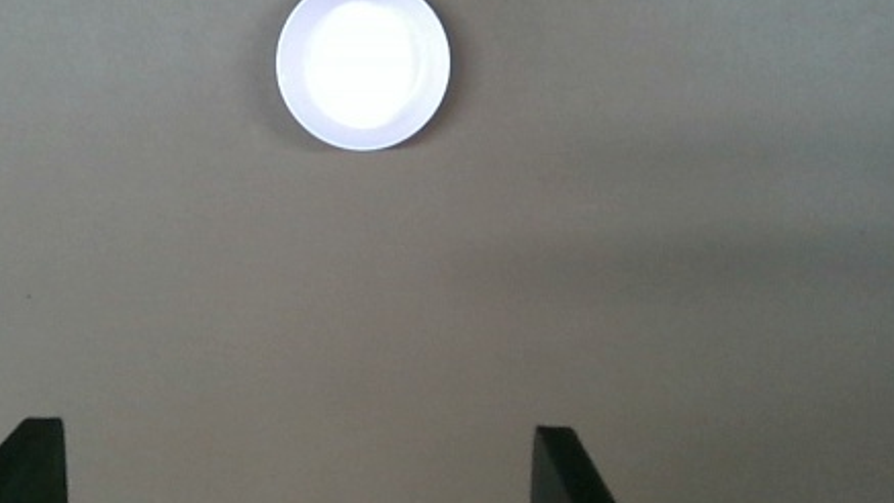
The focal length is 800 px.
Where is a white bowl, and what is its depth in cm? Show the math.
Pixel: (365, 62)
Edges: (275, 63), (451, 63)
Size in the image = 451 − 275 = 176 px
True size ≈ 12.4 cm
Depth = focal length × true size ÷ size in the image = 800 × 12.4 ÷ 176 = 56.4 cm
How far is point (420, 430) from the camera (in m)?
0.613
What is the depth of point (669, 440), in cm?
60.1
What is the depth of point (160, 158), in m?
0.605
